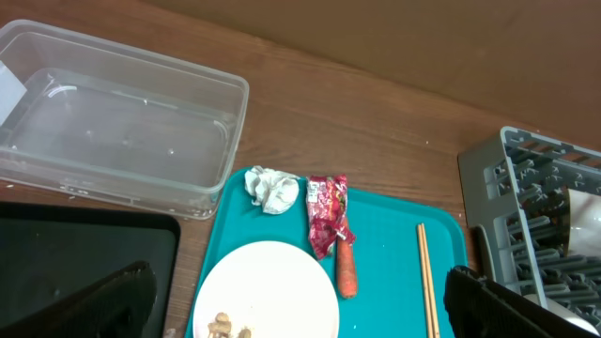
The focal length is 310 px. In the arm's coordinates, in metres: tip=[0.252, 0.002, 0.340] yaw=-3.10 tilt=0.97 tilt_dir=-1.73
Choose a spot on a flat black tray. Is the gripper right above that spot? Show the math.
Flat black tray: pixel (85, 258)
Spot straight below the gripper: (227, 316)
Error right in the image ≈ -0.183 m
Error up in the image ≈ 0.063 m
Image right, in the arm's axes = (cos(yaw), sin(yaw)) = (cos(-3.10), sin(-3.10)) = (-0.999, -0.042)
Image up, in the arm's axes = (-sin(yaw), cos(yaw)) = (0.042, -0.999)
Move = error right × image right + error up × image up = -0.183 × (-0.999, -0.042) + 0.063 × (0.042, -0.999) = (0.185, -0.055) m
Goal = tip + move = (0.252, 0.002) + (0.185, -0.055) = (0.437, -0.053) m
Length of the move = √(0.185² + (-0.055)²) = 0.193 m
Lined up (within 0.02 m)? 0.193 ≥ 0.02, so no
